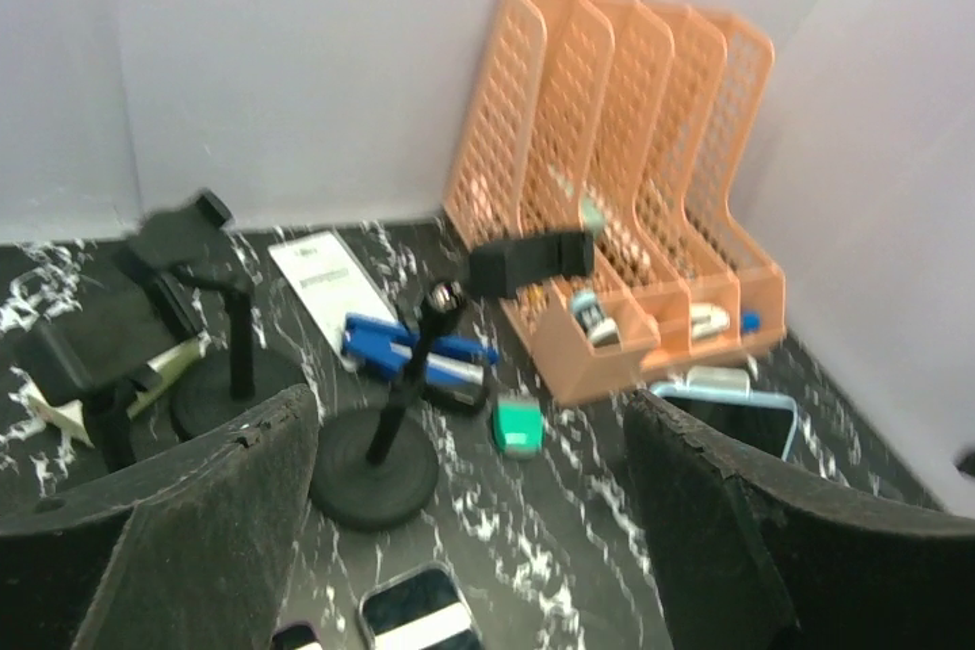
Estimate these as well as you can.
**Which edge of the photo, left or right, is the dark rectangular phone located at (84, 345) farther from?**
Right

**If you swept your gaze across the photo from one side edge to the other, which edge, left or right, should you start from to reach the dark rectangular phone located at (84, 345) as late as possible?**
Right

